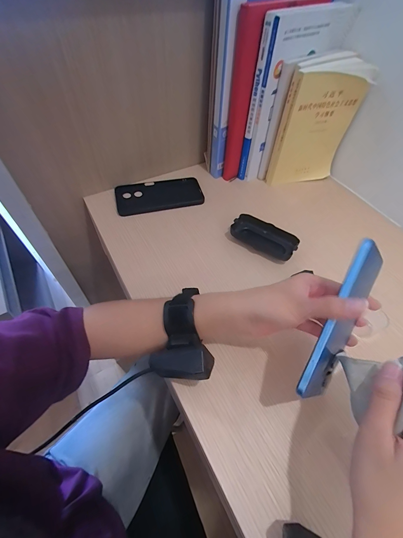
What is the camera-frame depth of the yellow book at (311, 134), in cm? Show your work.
Edge pixels: (334, 71), (304, 181)
Actual span across the line of sight ≈ 21.3 cm
Span in the image = sqrt((334 - 304)^2 + (181 - 71)^2) = 114 px
Focal length ≈ 260 px
Distance from the camera = focal length * actual span / span in the image = 260 * 21.3 / 114 = 48.6 cm
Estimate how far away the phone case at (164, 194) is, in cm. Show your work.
Edge pixels: (116, 203), (201, 189)
Actual span across the line of sight ≈ 17.0 cm
Span in the image = sqrt((201 - 116)^2 + (203 - 189)^2) = 86 px
Distance from the camera = focal length * actual span / span in the image = 260 * 17.0 / 86 = 51.4 cm
